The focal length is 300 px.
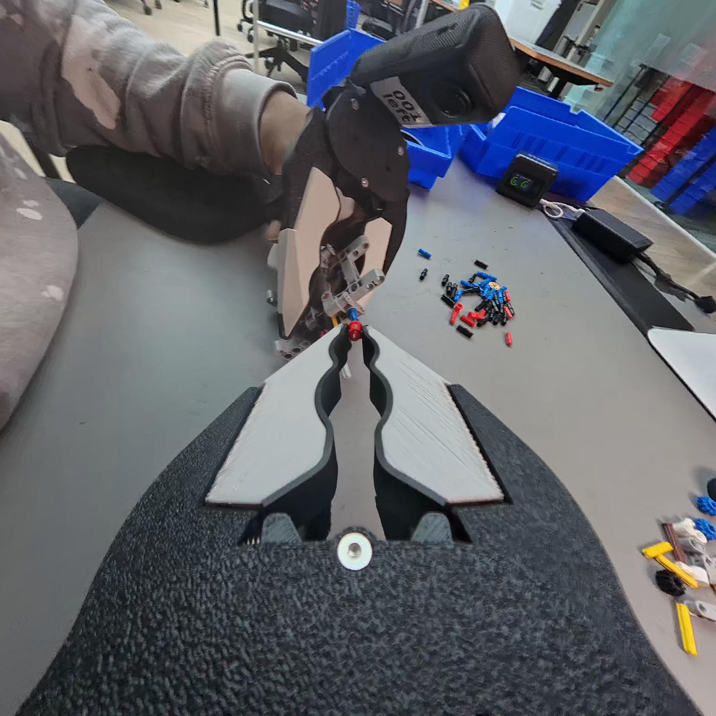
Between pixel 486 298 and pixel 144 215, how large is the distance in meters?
0.331

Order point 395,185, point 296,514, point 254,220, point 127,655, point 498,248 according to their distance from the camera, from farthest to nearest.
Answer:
1. point 498,248
2. point 254,220
3. point 395,185
4. point 296,514
5. point 127,655

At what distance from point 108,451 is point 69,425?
0.085 feet

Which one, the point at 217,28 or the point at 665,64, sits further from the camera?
the point at 665,64

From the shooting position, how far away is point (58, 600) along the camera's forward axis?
122mm

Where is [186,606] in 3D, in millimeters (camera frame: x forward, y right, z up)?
(45, -26, -37)

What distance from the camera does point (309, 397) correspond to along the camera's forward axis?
0.091m

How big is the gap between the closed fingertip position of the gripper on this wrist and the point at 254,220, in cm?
20.8

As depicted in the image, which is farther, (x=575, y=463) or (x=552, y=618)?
(x=575, y=463)

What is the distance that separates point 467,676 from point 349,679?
0.60 inches

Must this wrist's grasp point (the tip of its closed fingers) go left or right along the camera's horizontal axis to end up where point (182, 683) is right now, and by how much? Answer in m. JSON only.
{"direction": "left", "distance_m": 0.023}

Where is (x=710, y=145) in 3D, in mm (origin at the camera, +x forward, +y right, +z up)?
(3203, 3755, 2268)

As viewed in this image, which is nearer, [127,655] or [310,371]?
[127,655]

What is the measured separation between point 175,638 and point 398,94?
0.240 m

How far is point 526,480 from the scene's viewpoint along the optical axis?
68mm

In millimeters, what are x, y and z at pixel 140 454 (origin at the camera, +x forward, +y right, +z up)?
(159, -115, -51)

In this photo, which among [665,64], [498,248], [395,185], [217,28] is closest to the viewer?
[395,185]

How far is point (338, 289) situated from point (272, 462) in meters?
0.143

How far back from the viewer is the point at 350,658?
4.1cm

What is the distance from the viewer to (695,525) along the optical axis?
0.697ft

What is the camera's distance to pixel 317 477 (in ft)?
0.225

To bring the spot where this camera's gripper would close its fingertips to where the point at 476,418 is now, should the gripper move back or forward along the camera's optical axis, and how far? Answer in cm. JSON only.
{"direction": "back", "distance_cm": 6.9}

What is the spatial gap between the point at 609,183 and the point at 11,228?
5122mm

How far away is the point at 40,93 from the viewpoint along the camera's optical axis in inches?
9.49

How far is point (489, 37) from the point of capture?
0.428 ft

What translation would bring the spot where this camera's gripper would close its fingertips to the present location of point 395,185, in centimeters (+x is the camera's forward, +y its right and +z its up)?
(6.1, 2.7, 10.8)

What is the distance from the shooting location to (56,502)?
0.139m
